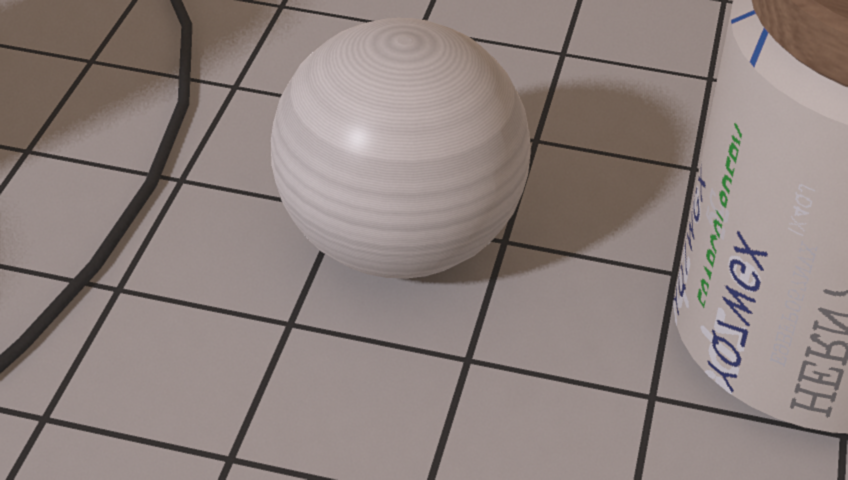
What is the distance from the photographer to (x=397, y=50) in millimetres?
377

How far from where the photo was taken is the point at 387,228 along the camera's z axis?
37.6 centimetres

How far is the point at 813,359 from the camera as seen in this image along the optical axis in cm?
35.8

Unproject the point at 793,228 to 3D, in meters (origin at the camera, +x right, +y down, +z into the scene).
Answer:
(0.080, -0.002, 0.339)

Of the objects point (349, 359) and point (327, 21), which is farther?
point (327, 21)

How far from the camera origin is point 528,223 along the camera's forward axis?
1.420 ft

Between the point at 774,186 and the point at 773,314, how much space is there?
0.113ft

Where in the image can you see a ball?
(400,148)

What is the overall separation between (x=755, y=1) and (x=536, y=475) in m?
0.119

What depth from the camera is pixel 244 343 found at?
0.394m

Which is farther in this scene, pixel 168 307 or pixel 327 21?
pixel 327 21

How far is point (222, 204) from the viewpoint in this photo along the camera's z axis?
1.423 feet

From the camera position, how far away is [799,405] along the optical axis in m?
0.368

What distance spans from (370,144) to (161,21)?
0.514 ft

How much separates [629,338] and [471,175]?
0.209 feet

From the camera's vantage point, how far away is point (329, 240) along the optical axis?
1.267 ft

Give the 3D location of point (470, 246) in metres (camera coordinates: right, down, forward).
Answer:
(0.012, 0.002, 0.389)

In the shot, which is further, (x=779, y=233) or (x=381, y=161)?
(x=381, y=161)
